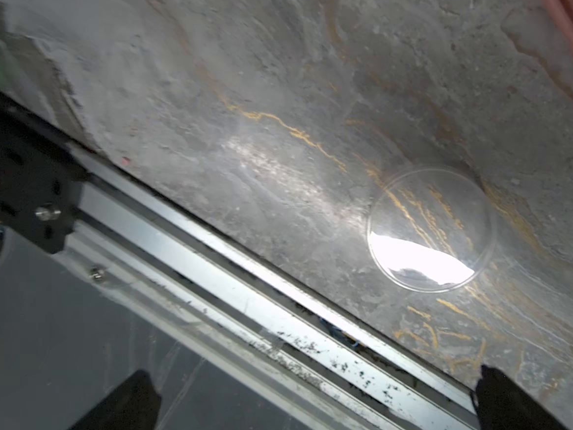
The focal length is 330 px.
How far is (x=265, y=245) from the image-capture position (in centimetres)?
21.0

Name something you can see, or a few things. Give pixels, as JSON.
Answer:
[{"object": "clear round lid", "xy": [432, 230]}]

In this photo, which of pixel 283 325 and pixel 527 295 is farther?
pixel 283 325

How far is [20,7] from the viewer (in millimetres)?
215

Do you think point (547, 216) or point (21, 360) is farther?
point (21, 360)

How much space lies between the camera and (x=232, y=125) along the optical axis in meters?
0.193

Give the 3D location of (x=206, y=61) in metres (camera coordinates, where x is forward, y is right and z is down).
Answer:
(0.187, -0.044, -0.080)

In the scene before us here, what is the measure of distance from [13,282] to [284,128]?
257 mm

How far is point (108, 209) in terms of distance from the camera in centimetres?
23.9

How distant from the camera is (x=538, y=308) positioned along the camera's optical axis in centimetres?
16.7

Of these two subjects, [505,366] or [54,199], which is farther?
[54,199]

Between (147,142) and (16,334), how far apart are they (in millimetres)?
216

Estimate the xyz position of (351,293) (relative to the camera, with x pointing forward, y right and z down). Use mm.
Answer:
(201, 41, 44)

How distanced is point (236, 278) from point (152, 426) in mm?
125

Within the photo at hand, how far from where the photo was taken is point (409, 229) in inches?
6.98

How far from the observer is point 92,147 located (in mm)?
229

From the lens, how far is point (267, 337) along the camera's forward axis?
0.230m

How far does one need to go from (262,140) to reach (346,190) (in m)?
0.055
